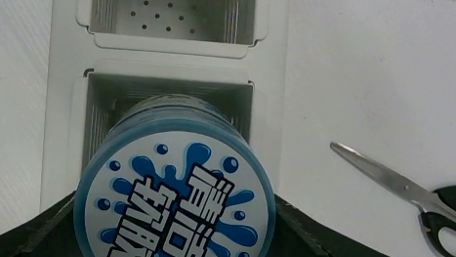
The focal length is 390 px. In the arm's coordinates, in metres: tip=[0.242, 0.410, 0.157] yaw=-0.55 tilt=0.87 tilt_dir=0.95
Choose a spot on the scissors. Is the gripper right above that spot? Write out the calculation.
Scissors: at (440, 207)
Going straight down, the gripper lands at: (173, 200)
Offset right in the picture ≈ 0.230 m
Offset up in the picture ≈ -0.028 m
Picture right, in the arm's axes = (cos(yaw), sin(yaw)) = (cos(-0.55), sin(-0.55)) = (0.853, -0.523)
Picture up, in the arm's axes = (-sin(yaw), cos(yaw)) = (0.523, 0.853)
Move = offset right × picture right + offset up × picture up = 0.230 × (0.853, -0.523) + (-0.028) × (0.523, 0.853) = (0.182, -0.144) m
Target = tip + move = (0.242, 0.410) + (0.182, -0.144) = (0.424, 0.266) m
Length of the move = √(0.182² + (-0.144)²) = 0.232 m
Lined up (within 0.02 m)? 0.232 ≥ 0.02, so no
